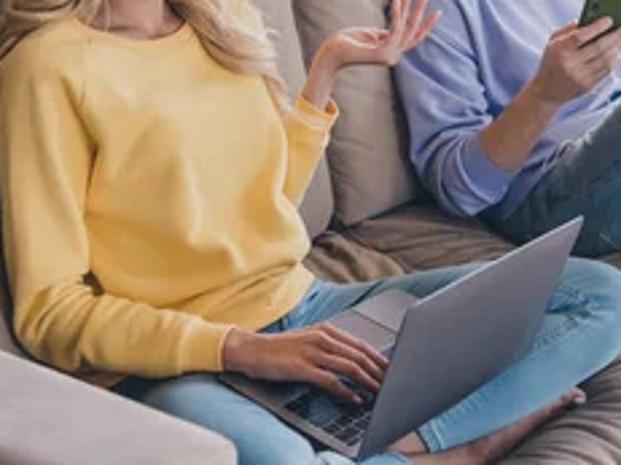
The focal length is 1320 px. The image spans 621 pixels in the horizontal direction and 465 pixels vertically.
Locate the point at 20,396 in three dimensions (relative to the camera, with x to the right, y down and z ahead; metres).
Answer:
(-0.23, 0.13, 1.12)

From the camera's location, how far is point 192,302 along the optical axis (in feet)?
4.79

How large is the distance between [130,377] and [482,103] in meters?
0.74

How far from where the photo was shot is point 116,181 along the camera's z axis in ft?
4.56

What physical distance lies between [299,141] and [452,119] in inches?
13.6

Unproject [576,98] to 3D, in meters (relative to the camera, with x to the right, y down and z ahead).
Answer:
(0.38, -0.19, 1.85)

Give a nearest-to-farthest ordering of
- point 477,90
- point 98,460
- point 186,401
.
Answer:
point 98,460, point 186,401, point 477,90

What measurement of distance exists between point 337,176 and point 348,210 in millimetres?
54

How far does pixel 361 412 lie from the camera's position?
1339mm

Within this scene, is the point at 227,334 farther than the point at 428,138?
No

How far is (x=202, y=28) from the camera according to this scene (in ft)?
4.96

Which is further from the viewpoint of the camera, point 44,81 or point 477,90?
point 477,90

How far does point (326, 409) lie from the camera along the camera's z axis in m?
1.34

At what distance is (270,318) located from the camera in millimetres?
1496

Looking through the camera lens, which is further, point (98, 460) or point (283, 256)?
point (283, 256)

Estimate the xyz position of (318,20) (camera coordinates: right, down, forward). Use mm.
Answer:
(11, -308, 1908)

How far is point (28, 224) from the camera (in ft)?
4.43

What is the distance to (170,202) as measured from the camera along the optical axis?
141 centimetres

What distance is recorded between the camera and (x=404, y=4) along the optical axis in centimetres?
173

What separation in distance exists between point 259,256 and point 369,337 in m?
0.16

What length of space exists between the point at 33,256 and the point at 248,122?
0.99 feet

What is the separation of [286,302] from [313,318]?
0.04 m

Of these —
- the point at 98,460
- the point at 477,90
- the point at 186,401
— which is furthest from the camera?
the point at 477,90
